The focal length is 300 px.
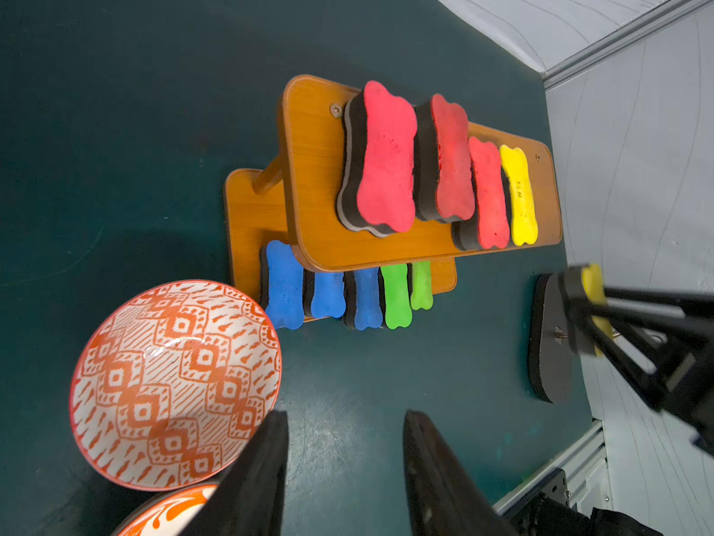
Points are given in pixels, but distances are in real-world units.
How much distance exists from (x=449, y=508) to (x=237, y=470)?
0.05 metres

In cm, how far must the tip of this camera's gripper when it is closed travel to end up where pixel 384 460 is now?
28.1

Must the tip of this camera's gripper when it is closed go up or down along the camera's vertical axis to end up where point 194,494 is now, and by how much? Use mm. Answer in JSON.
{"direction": "down", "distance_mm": 94}

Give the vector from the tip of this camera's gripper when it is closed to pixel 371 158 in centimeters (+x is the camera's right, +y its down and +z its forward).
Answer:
(1.0, -9.8, 4.9)

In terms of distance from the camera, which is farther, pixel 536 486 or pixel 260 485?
pixel 536 486

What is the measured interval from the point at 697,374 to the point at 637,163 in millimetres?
569

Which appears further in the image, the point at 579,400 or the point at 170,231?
the point at 579,400

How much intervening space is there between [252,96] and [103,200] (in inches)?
6.05

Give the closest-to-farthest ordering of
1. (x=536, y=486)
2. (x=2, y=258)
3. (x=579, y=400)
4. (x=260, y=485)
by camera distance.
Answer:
(x=260, y=485), (x=2, y=258), (x=536, y=486), (x=579, y=400)

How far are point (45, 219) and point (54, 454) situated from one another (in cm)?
14.1

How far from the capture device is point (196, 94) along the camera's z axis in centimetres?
25.0

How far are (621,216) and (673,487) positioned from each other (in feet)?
1.57

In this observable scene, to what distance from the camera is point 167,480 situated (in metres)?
0.17

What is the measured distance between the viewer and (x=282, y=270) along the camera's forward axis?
25.2cm

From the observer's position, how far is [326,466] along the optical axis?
11.53 inches

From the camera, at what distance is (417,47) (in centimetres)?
42.7

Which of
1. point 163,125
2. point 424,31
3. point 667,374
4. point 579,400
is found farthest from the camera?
point 579,400

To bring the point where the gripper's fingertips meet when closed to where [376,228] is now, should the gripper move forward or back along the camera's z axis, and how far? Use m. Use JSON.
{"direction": "forward", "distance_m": 0.057}

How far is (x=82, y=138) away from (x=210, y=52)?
12.7cm

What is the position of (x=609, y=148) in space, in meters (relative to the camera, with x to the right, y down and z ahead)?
(0.512, -0.228, 0.620)

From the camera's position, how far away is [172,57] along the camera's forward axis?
0.791ft

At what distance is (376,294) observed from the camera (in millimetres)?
303

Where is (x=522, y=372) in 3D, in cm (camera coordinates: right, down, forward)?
(27.3, 16.0, 51.0)

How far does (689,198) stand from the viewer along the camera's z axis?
538 mm

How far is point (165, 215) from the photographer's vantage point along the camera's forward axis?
231 millimetres

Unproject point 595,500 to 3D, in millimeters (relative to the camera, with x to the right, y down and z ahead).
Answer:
(462, 422, 609)

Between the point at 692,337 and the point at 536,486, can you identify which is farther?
the point at 536,486
